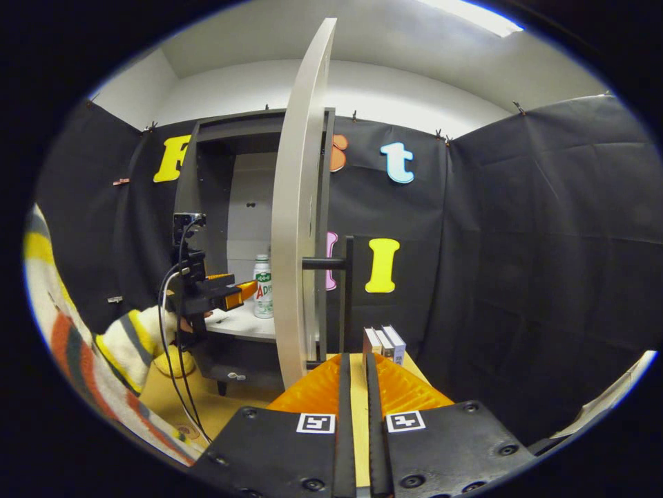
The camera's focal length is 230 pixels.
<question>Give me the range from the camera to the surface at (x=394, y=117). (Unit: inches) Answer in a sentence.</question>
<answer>The range from the camera to the surface at (x=394, y=117) is 44.3 inches.</answer>
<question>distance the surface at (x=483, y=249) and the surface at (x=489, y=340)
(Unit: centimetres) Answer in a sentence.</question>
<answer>Between the surface at (x=483, y=249) and the surface at (x=489, y=340), the distance is 49.6 centimetres.</answer>
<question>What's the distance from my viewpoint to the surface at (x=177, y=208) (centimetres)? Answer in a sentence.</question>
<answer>The surface at (x=177, y=208) appears at a camera distance of 46.7 centimetres.</answer>
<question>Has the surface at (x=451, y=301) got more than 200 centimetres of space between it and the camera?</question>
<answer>No.</answer>
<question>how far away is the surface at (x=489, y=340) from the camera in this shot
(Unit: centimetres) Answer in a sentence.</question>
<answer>The estimated depth of the surface at (x=489, y=340) from the camera is 74.7 centimetres.</answer>
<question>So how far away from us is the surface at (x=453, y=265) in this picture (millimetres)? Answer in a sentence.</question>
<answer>Along the camera's viewing axis, the surface at (x=453, y=265) is 1066 millimetres out.</answer>
